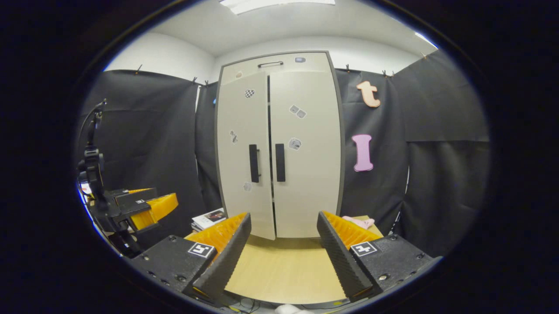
depth of the spot at pixel (366, 181) = 0.947 m
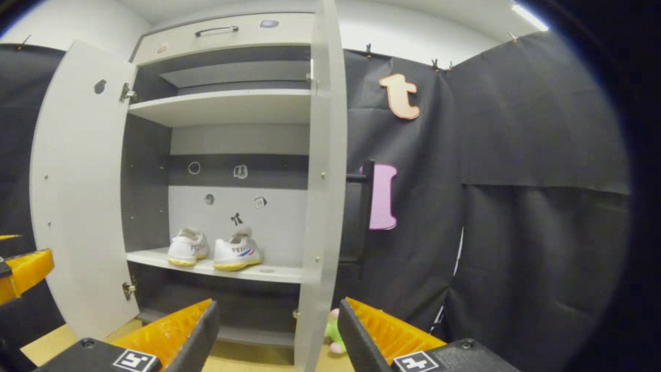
depth of the spot at pixel (423, 354) = 0.067 m
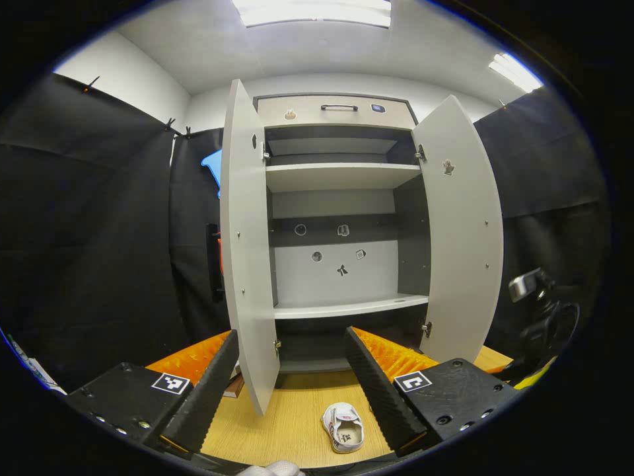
depth of the spot at pixel (361, 295) = 0.811 m
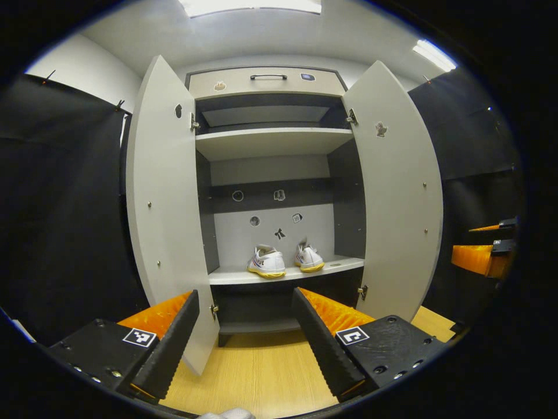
depth of the spot at pixel (267, 170) = 0.714 m
